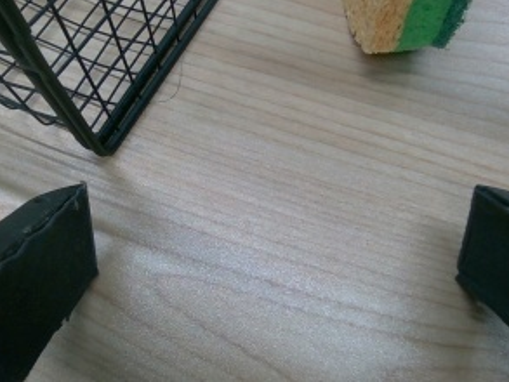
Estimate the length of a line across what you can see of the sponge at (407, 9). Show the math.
Actual size ≈ 3.7 cm
Opposite edges: (346, 9), (464, 9)
Size in the image = 464 - 346 = 118 px
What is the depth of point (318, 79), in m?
0.12
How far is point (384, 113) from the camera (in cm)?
11.6
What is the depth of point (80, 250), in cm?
7.8
